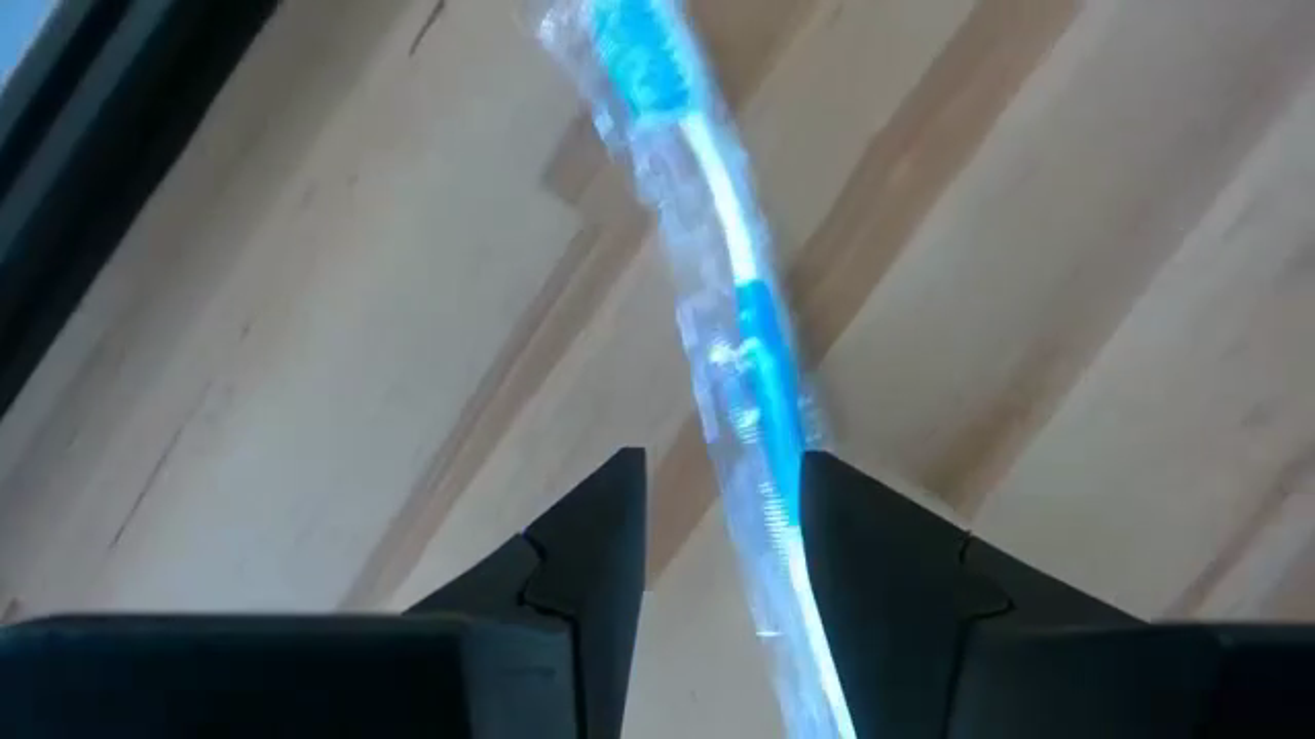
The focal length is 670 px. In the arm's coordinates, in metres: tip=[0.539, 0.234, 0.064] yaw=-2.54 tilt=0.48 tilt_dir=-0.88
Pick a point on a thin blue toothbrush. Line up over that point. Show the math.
Thin blue toothbrush: at (718, 391)
Where the gripper would land: (719, 486)
Error right in the image ≈ 0.000 m
Error up in the image ≈ 0.019 m
Image right, in the arm's axes = (cos(yaw), sin(yaw)) = (cos(-2.54), sin(-2.54)) = (-0.824, -0.566)
Image up, in the arm's axes = (-sin(yaw), cos(yaw)) = (0.566, -0.824)
Move = error right × image right + error up × image up = 0.000 × (-0.824, -0.566) + 0.019 × (0.566, -0.824) = (0.011, -0.016) m
Goal = tip + move = (0.539, 0.234) + (0.011, -0.016) = (0.550, 0.218) m
Distance to move = √(0.011² + (-0.016)²) = 0.019 m
Lined up already (within 0.02 m)? 0.019 < 0.02, so yes
